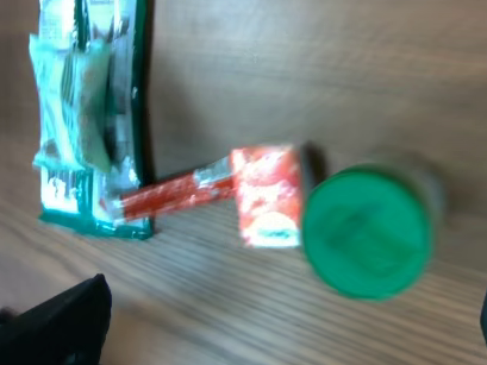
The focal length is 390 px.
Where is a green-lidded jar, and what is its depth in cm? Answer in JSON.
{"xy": [373, 219], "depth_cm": 18.4}
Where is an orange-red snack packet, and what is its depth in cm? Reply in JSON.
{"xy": [267, 165], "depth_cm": 26.8}
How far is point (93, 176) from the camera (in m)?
0.37
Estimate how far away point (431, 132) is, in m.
0.25
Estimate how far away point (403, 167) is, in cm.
25.7
